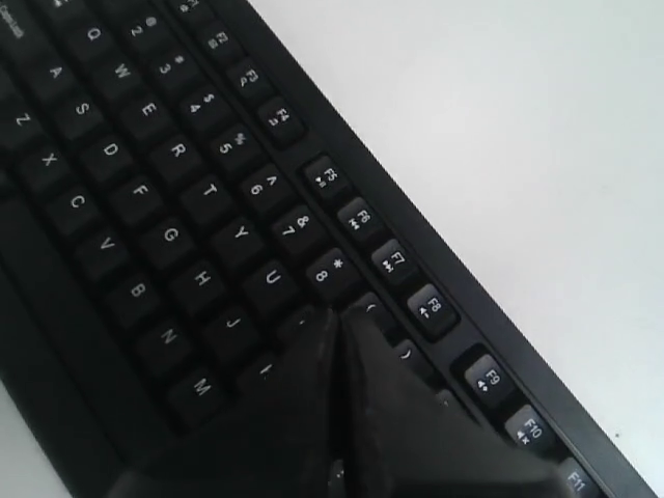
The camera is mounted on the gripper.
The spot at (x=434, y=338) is 21 mm above the tabletop.
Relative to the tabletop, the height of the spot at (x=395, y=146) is 0 mm.
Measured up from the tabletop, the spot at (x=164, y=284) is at 17 mm.
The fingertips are 66 mm off the tabletop.
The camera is 191 mm above the tabletop.
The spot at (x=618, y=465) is 21 mm above the tabletop.
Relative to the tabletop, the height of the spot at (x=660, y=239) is 0 mm.
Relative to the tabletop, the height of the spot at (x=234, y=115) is 18 mm.
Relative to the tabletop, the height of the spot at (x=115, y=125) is 16 mm.
